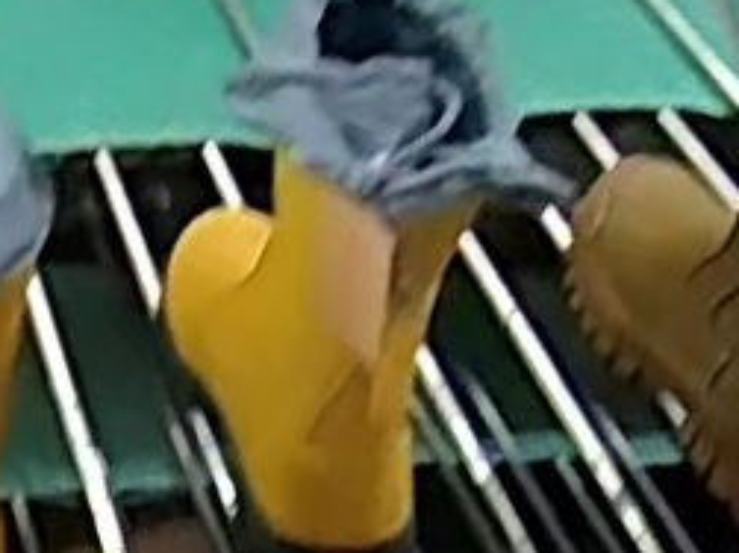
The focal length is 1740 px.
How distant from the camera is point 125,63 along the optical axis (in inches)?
52.28

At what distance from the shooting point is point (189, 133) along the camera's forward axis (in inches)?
50.04

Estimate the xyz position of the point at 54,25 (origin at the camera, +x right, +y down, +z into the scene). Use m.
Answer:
(-0.244, -0.194, 1.350)

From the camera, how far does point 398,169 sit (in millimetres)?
699

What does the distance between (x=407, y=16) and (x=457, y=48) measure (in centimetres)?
3.8

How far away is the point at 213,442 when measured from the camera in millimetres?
986

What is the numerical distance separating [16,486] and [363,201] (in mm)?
778

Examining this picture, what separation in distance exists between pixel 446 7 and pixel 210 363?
246mm

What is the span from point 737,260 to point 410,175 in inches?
13.82

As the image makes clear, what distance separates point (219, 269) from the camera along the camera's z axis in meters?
0.97

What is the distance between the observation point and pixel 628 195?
1128 millimetres

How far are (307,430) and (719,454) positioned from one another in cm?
29.6

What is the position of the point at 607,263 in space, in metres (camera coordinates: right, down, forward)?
(0.151, -0.008, 1.112)

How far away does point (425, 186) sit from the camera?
70.6 cm

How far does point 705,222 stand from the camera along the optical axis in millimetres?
1098

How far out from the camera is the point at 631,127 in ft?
4.42

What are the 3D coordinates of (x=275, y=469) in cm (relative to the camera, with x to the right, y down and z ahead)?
(-4.7, 9.6, 85.7)
